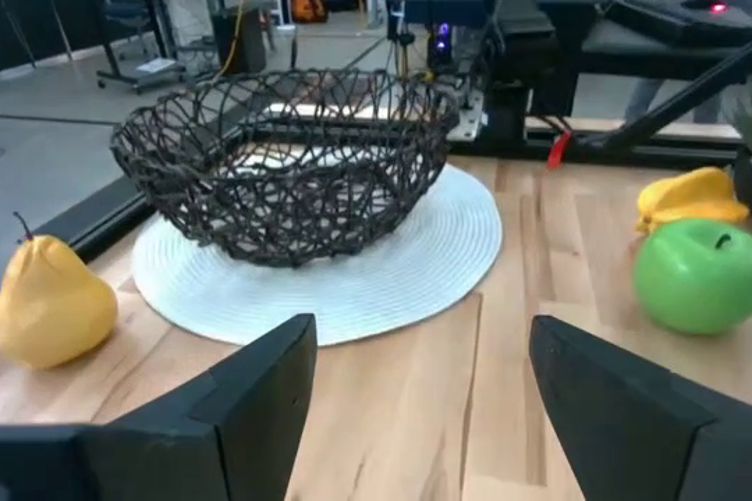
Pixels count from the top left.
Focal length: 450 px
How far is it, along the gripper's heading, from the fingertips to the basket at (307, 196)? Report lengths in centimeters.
23.5 centimeters
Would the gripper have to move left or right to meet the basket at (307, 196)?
left
